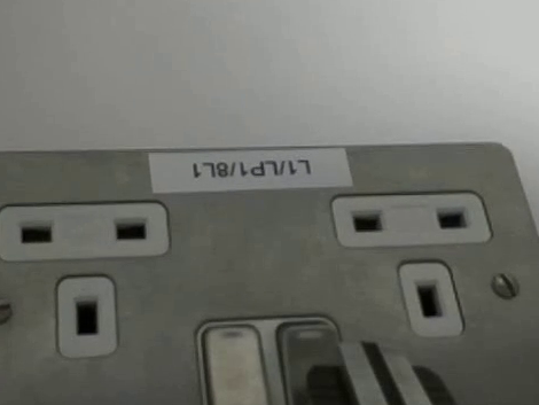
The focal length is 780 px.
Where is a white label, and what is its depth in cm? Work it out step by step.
Position in the image: (255, 170)
Opposite edges: (152, 173), (349, 167)
Span in the image = sqrt((349 - 152)**2 + (173 - 167)**2) = 197 px
Real span ~ 5.1 cm
Depth = focal length * real span / span in the image = 780 * 5.1 / 197 = 20.2 cm
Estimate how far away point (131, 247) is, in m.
0.187
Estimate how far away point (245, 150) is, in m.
0.203
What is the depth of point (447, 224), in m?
0.199
